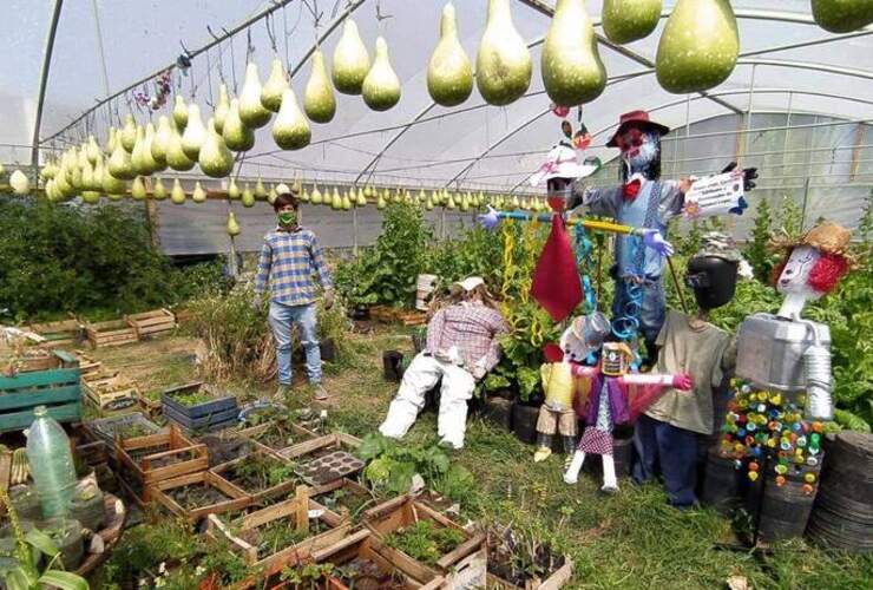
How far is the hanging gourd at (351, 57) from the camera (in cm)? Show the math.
Edge pixels: (357, 26), (336, 89)
Actual size ≈ 30.1 cm
Apparent size = sqrt((357 - 336)^2 + (89 - 26)^2) = 66 px
Focal length ≈ 490 px
Distance = focal length * actual size / apparent size = 490 * 30.1 / 66 = 223.5 cm
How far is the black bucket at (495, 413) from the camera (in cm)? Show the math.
Edge pixels: (499, 396), (499, 428)
Actual size ≈ 23.9 cm
Apparent size = 428 - 396 = 32 px
Distance = focal length * actual size / apparent size = 490 * 23.9 / 32 = 366.0 cm
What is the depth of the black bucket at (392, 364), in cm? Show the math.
Edge pixels: (394, 349), (392, 382)
Actual size ≈ 32.7 cm
Apparent size = sqrt((394 - 392)^2 + (382 - 349)^2) = 33 px
Distance = focal length * actual size / apparent size = 490 * 32.7 / 33 = 485.5 cm
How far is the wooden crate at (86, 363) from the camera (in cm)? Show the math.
Edge pixels: (78, 363), (102, 363)
Actual size ≈ 23.3 cm
Apparent size = 102 - 78 = 24 px
Distance = focal length * actual size / apparent size = 490 * 23.3 / 24 = 475.7 cm
